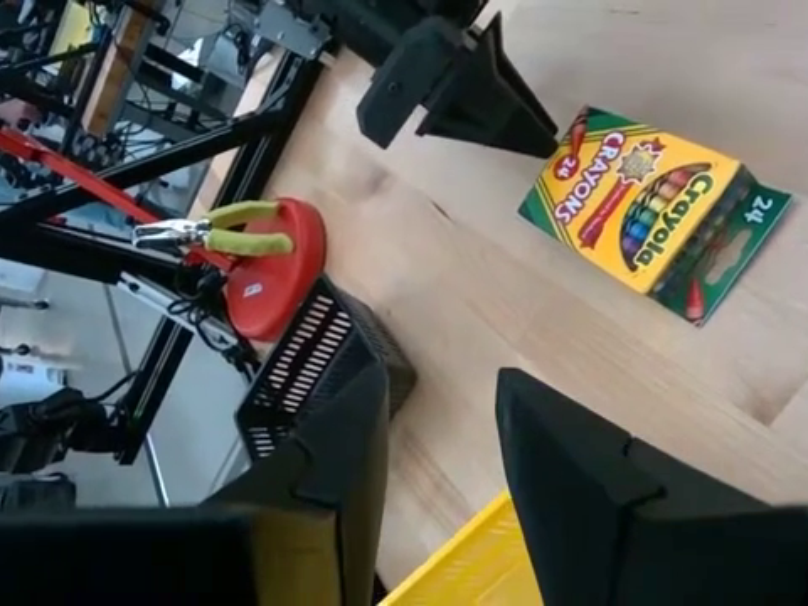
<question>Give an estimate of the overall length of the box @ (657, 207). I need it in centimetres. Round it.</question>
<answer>It measures roughly 11 centimetres.</answer>
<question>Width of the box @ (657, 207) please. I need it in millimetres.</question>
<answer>Around 70 millimetres across.</answer>
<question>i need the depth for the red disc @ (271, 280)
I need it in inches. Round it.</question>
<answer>Roughly 21 inches from the viewpoint.</answer>
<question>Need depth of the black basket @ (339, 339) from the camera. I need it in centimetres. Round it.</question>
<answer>It's about 45 centimetres away.</answer>
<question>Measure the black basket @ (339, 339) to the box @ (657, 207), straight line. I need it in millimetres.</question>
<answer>About 264 millimetres apart.</answer>
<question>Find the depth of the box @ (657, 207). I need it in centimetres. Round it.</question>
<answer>26 centimetres.</answer>
